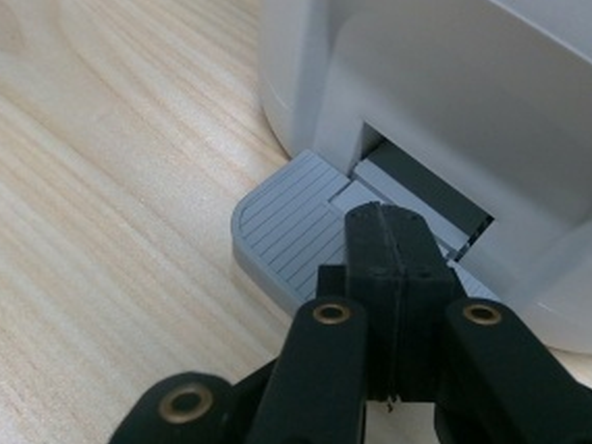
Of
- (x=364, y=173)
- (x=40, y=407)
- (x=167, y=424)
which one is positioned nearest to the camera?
(x=167, y=424)

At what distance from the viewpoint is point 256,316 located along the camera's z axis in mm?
113

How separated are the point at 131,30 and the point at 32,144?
0.062 m

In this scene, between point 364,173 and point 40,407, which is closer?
point 40,407

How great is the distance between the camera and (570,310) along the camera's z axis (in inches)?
3.77

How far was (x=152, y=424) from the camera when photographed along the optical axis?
0.055 meters

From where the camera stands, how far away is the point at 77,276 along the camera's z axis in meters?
0.114

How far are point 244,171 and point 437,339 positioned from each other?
0.276 feet

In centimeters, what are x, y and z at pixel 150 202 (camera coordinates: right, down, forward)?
(-4.0, -0.6, 12.9)

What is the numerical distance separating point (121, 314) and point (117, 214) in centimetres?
2.9

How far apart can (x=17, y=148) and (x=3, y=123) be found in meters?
0.011

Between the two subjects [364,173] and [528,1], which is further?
[364,173]

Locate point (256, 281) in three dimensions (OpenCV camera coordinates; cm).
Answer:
(-1.0, 1.5, 11.6)

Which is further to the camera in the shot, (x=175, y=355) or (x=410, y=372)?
(x=175, y=355)

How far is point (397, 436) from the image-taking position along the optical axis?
0.098 metres

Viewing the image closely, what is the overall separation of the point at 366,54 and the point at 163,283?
7.3cm

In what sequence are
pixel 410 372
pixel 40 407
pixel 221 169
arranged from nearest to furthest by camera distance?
pixel 410 372, pixel 40 407, pixel 221 169

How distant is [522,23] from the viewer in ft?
0.212

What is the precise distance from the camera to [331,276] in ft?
0.283

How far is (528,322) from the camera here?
0.347 feet

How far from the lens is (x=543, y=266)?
95 mm

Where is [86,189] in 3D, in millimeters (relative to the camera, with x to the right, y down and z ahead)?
(-57, -9, 128)

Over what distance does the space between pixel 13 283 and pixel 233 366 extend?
0.055 meters
